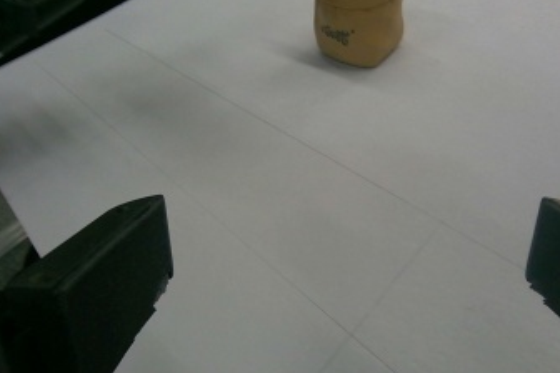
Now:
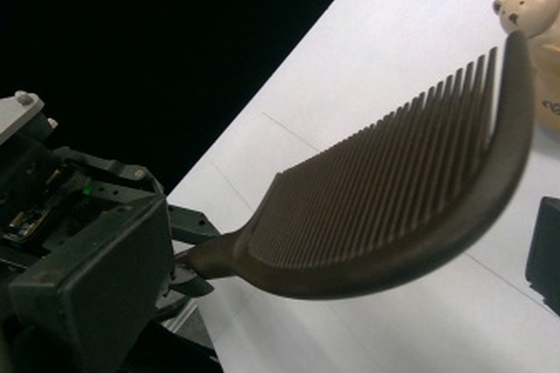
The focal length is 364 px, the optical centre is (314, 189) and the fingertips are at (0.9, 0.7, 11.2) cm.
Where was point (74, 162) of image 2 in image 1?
out of view
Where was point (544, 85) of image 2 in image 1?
[321, 11]
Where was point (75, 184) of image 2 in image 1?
out of view
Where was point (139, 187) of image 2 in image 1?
out of view
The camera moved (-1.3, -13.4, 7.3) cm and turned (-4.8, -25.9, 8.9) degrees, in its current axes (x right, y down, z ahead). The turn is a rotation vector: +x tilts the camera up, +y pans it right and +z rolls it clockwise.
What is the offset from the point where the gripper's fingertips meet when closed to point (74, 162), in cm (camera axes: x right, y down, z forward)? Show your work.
In image 1: out of view, so can't triangulate
Depth by eye: about 21.0 cm
Right of the camera: about -14.0 cm
Down from the camera: about -1.6 cm
Offset = (right, down, depth) - fingertips = (-14.0, -1.6, 21.0) - (0.9, 0.7, 11.2) = (-14.9, -2.3, 9.8) cm
Would the fingertips close on that exact spot? no
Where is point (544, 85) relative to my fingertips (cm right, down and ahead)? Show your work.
In image 1: (321, 11)
Lens distortion: small
Corrected for the turn = (321, 11) rotated by (4.8, 25.9, -8.9) degrees = (467, -63)
Shift in y = -63 - 85 = -148 px
Pixels from centre = -63 - 189 = -252 px
Depth = (focal length * move down - pixels from centre * move ahead) / shift = (364 * (-13.4) - (-252) * 7.3) / (-148) = (-4877.6 - (-1839.6)) / (-148) = -3038 / (-148) = 20.5 cm
Right of the camera: about 13.1 cm
Down from the camera: about -5.9 cm
Offset = (right, down, depth) - fingertips = (13.1, -5.9, 20.5) - (0.9, 0.7, 11.2) = (12.2, -6.6, 9.3) cm
Would the fingertips close on that exact spot? no
